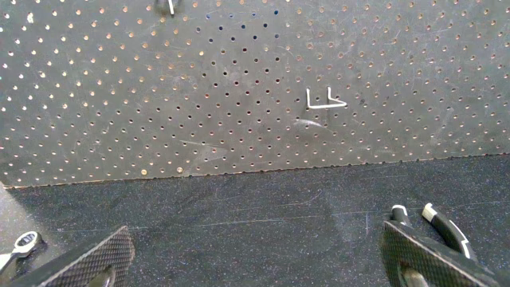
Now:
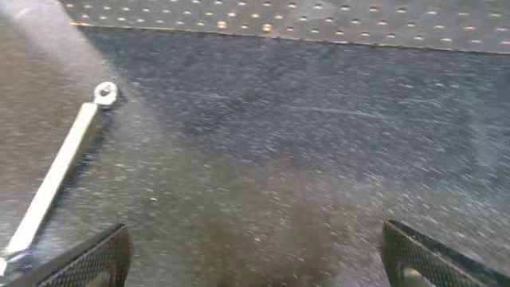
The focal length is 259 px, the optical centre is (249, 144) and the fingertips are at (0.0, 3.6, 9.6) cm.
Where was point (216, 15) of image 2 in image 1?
[138, 166]
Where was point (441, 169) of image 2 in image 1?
[319, 250]
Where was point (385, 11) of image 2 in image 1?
[259, 149]
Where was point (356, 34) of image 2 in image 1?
[246, 166]
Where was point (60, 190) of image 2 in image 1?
out of view
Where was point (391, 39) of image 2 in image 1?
[271, 166]
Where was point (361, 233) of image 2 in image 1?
out of view
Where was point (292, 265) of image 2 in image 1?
out of view
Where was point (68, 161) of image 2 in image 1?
out of view
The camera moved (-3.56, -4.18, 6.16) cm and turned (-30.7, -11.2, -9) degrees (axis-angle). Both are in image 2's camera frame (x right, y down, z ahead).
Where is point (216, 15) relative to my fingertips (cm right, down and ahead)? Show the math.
Match in image 1: (138, 166)
Lens distortion: small
Without the rotation = (138, 166) rotated by (30.7, 11.2, 9) degrees = (195, 6)
Parallax in x = 195 − 216 = -21 px
Pixels from centre = 195 − 249 = -54 px
Depth = (focal length × move right − pixels from centre × move ahead) ÷ parallax = (259 × (-3.56) − (-54) × 6.16) ÷ (-21) = (-922.04 − (-332.64)) ÷ (-21) = -589.4 ÷ (-21) = 28.1 cm
Right of the camera = (x − centre x) × depth ÷ focal length = (216 − 249) × 28.1 ÷ 259 = -3.6 cm
Down from the camera = (y − centre y) × depth ÷ focal length = (15 − 144) × 28.1 ÷ 259 = -14.0 cm
Offset = (right, down, depth) − fingertips = (-3.6, -14.0, 28.1) − (0.0, 3.6, 9.6) = (-3.6, -17.6, 18.5) cm
Is that point where the fingertips would close? no
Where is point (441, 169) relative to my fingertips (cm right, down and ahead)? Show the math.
Match in image 1: (319, 250)
Lens distortion: small
Without the rotation = (319, 250) rotated by (30.7, 11.2, 9) degrees = (363, 121)
Parallax in x = 363 − 441 = -78 px
Pixels from centre = 363 − 249 = 114 px
Depth = (focal length × move right − pixels from centre × move ahead) ÷ parallax = (259 × (-3.56) − 114 × 6.16) ÷ (-78) = (-922.04 − 702.24) ÷ (-78) = -1624.28 ÷ (-78) = 20.8 cm
Right of the camera ≈ 15.6 cm
Down from the camera ≈ 2.0 cm
Offset = (right, down, depth) − fingertips = (15.6, 2.0, 20.8) − (0.0, 3.6, 9.6) = (15.6, -1.6, 11.2) cm
Is that point where the fingertips would close? no
